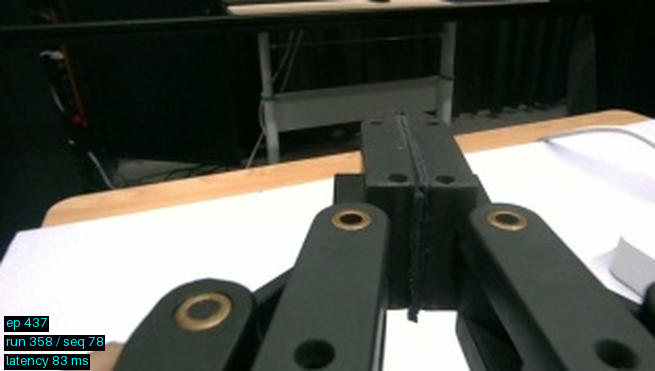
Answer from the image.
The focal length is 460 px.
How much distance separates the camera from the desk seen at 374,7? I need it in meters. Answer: ~1.346 m
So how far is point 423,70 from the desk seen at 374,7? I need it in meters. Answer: ~1.094 m
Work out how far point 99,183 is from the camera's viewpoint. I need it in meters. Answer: ~1.860 m
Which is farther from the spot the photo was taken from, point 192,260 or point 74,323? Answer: point 192,260
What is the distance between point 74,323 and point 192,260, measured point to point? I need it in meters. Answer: ~0.084 m
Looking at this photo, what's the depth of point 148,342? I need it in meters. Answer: ~0.058 m
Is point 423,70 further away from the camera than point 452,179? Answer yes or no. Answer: yes
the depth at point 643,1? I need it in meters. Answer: ~1.218 m
